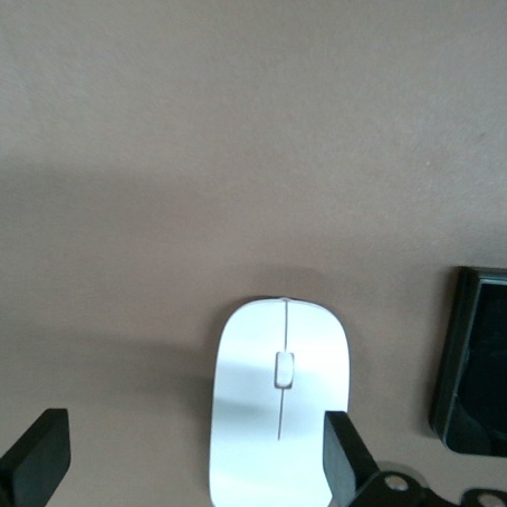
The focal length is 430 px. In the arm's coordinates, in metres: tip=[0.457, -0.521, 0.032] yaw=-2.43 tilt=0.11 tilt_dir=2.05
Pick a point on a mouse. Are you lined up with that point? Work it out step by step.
Mouse: pixel (283, 348)
Spot straight below the gripper: (203, 389)
Error right in the picture ≈ 0.036 m
Error up in the picture ≈ 0.026 m
Picture right, in the arm's axes = (cos(yaw), sin(yaw)) = (cos(-2.43), sin(-2.43)) = (-0.757, -0.653)
Picture up, in the arm's axes = (-sin(yaw), cos(yaw)) = (0.653, -0.757)
Move = error right × picture right + error up × picture up = 0.036 × (-0.757, -0.653) + 0.026 × (0.653, -0.757) = (-0.010, -0.043) m
Target = tip + move = (0.457, -0.521) + (-0.010, -0.043) = (0.447, -0.564) m
Length of the move = √((-0.010)² + (-0.043)²) = 0.044 m
Lined up (within 0.02 m)? 0.044 ≥ 0.02, so no
